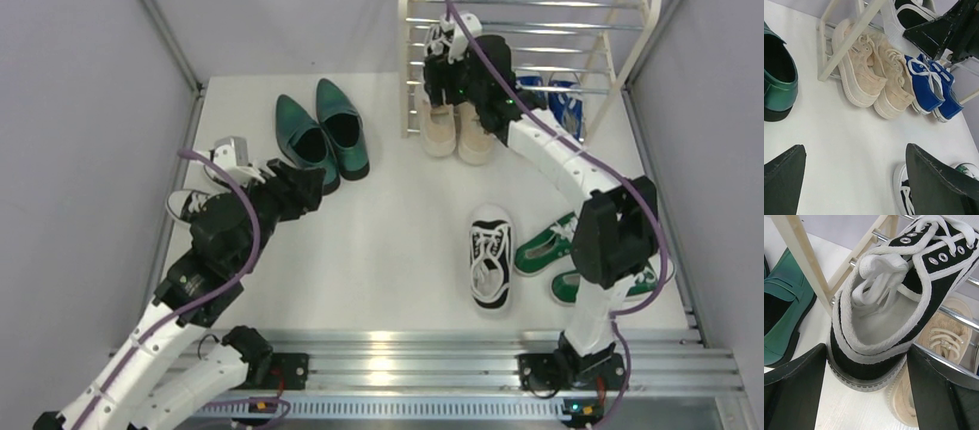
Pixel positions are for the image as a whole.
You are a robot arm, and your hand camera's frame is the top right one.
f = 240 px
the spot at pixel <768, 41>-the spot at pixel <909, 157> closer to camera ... the spot at pixel <909, 157>
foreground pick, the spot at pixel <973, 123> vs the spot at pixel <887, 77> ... the spot at pixel <887, 77>
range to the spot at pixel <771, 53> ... 0.446 metres
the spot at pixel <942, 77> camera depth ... 0.747 metres
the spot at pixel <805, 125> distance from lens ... 0.491 metres
